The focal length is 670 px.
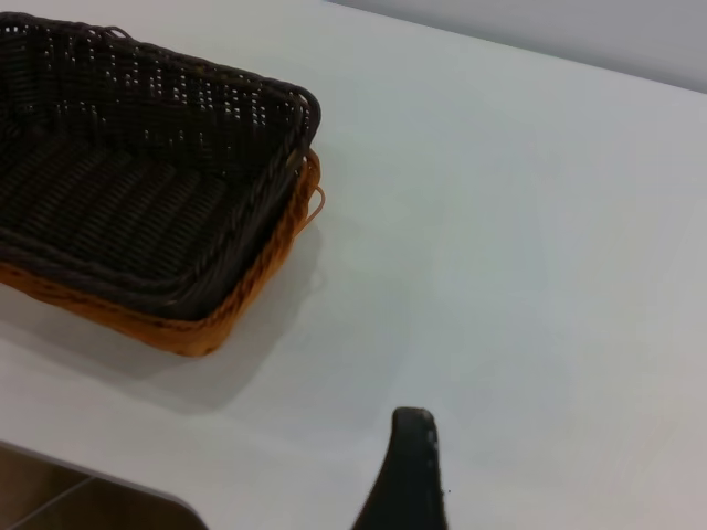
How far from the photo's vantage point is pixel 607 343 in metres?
0.534

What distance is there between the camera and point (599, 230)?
0.598 metres

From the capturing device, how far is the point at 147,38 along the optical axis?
27.38 inches

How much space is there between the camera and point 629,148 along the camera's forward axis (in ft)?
2.159

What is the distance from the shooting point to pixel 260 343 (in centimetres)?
51.2

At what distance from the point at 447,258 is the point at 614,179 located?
19.3cm

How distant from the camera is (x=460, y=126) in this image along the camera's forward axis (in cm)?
65.7

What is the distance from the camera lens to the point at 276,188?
1.503ft

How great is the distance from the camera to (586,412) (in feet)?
1.639

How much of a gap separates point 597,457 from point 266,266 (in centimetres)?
27.1

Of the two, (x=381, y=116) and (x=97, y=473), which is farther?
(x=381, y=116)

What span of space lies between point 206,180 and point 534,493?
360mm

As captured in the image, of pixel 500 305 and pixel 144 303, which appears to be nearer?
pixel 144 303

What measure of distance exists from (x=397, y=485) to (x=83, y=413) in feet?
1.409

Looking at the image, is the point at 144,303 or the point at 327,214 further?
the point at 327,214

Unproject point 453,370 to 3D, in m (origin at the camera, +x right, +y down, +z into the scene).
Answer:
(0.080, 0.076, 0.511)

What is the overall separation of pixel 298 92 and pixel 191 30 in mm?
276

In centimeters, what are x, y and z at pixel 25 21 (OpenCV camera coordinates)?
(-25.9, -20.2, 54.7)

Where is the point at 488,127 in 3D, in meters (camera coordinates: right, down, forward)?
(0.138, -0.140, 0.659)

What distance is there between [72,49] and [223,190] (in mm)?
162

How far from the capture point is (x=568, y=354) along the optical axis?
1.723ft
